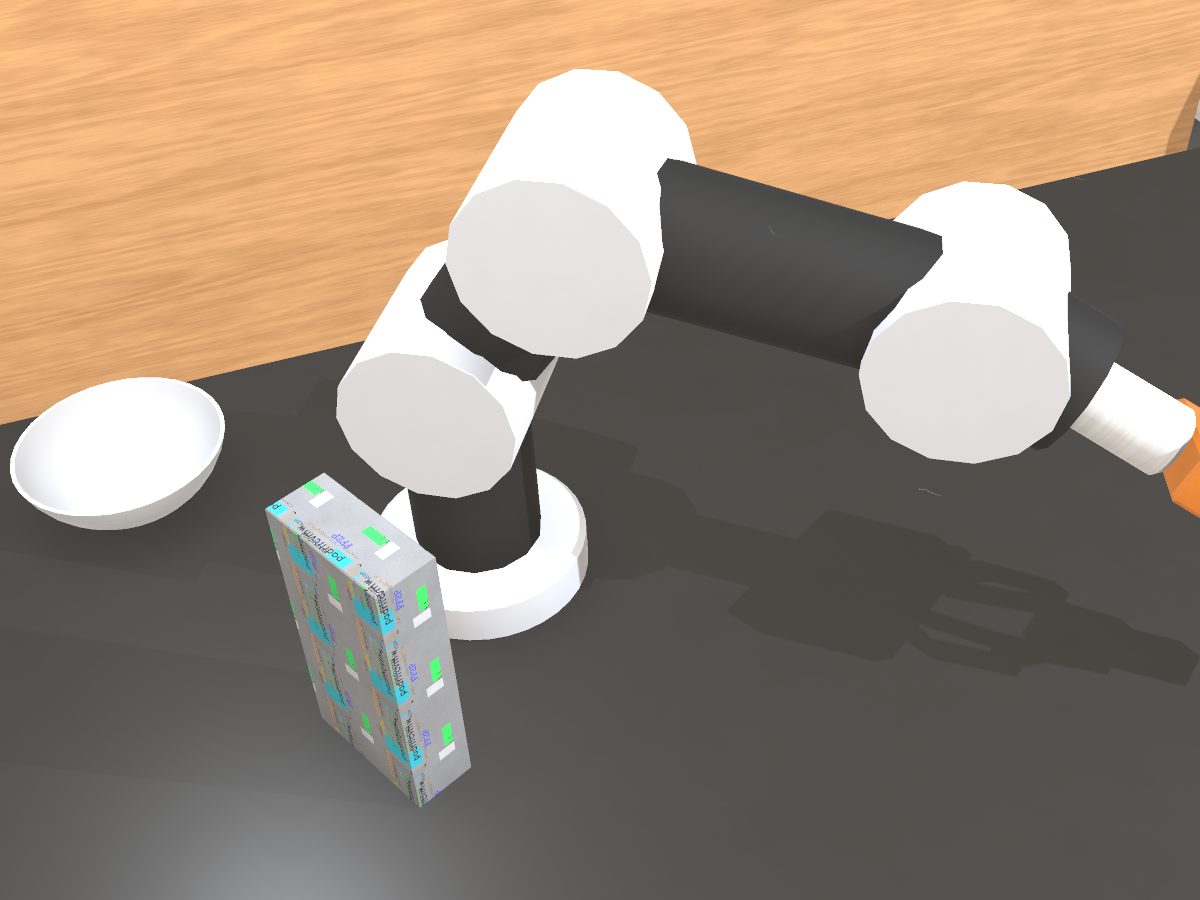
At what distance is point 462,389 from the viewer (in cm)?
79.0

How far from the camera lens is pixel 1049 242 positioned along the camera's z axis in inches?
30.71

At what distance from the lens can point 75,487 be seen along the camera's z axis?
1.038 metres

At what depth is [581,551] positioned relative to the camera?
0.935 metres

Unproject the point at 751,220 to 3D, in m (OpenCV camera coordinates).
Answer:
(0.078, -0.118, 0.739)

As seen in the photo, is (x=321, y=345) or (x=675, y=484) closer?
(x=675, y=484)

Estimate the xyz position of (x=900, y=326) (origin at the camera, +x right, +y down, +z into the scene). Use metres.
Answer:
(0.154, -0.063, 0.737)

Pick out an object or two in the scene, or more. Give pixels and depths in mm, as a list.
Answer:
- box (373, 635): 738 mm

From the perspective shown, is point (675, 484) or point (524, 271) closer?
point (524, 271)

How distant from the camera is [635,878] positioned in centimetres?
78.7

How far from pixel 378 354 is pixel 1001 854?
43.8 centimetres

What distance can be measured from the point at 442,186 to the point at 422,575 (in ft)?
1.904

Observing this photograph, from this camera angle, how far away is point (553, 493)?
970mm

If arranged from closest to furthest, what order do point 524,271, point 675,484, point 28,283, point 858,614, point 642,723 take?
point 524,271
point 642,723
point 858,614
point 675,484
point 28,283

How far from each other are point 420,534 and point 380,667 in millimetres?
178

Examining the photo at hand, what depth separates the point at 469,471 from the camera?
0.832 metres

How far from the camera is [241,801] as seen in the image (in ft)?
2.744

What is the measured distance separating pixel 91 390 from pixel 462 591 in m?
0.351
